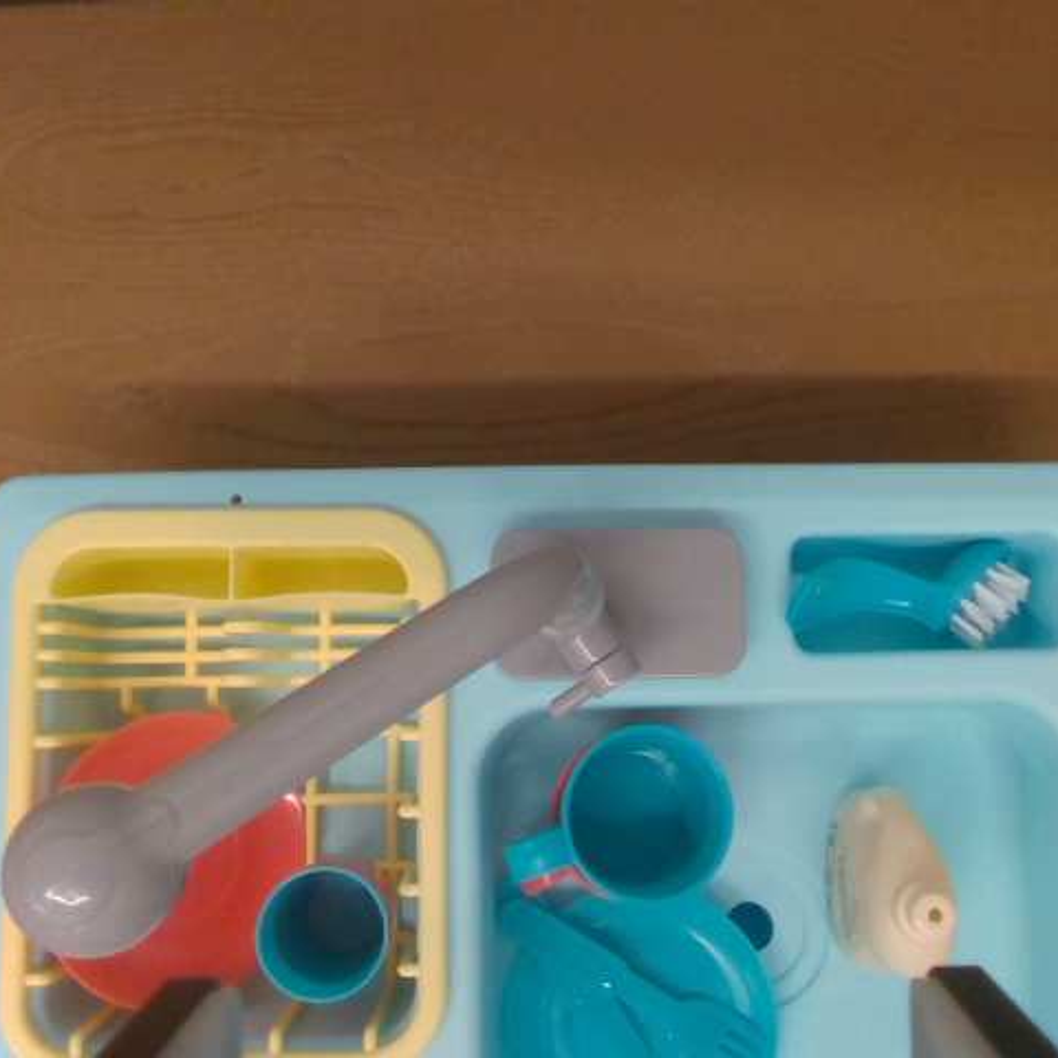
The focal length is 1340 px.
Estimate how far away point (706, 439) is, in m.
0.561
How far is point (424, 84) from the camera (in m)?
0.577
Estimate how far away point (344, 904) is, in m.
0.468
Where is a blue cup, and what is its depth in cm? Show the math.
Location: (644, 810)
Opposite edges: (619, 732), (619, 898)
Size in pixels = 898 - 732 = 166 px
Physical size ≈ 5.5 cm
Distance from the camera = focal length · physical size / size in pixels = 1340 · 5.5 / 166 = 44.4 cm
